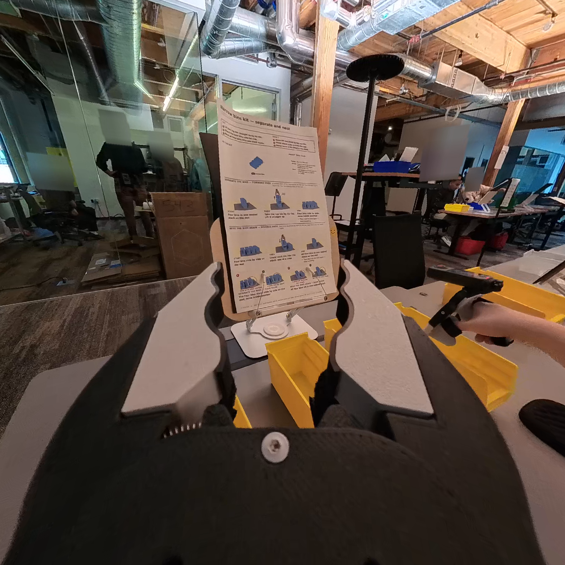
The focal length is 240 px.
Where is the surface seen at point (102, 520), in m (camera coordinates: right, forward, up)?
(-0.031, 0.041, -0.041)

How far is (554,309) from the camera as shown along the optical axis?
810 millimetres

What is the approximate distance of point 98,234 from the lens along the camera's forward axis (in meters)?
4.478

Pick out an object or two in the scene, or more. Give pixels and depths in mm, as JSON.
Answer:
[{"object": "instruction sheet", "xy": [275, 214], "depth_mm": 561}]

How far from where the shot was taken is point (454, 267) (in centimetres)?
353.6

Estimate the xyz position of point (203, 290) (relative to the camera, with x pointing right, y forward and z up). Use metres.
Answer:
(-0.035, 0.105, -0.004)

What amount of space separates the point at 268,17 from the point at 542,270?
3698mm

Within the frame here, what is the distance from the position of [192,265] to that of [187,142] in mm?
1960

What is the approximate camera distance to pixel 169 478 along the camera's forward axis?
0.046 m

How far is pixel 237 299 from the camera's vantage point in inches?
20.45

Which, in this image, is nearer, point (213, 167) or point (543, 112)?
point (213, 167)

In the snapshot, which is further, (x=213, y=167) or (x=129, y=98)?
(x=129, y=98)

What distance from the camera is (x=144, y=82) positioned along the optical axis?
4345 mm

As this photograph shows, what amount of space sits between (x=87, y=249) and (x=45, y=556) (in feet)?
15.840

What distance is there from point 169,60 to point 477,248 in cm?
552.1

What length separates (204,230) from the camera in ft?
8.976

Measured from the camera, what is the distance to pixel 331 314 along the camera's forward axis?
2.671 ft

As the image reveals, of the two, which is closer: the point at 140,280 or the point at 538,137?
the point at 140,280
